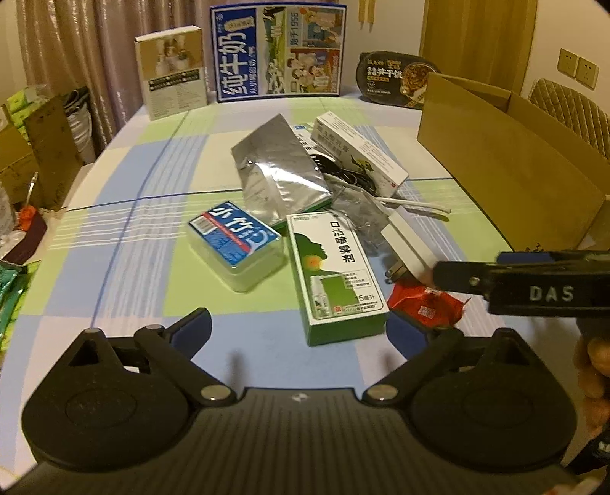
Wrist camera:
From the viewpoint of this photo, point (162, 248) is 0.263 m away.
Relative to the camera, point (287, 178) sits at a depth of 0.275 m.
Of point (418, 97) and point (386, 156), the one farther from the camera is point (418, 97).
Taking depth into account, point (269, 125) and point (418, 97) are 0.418 m apart.
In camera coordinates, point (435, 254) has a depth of 0.192 m.
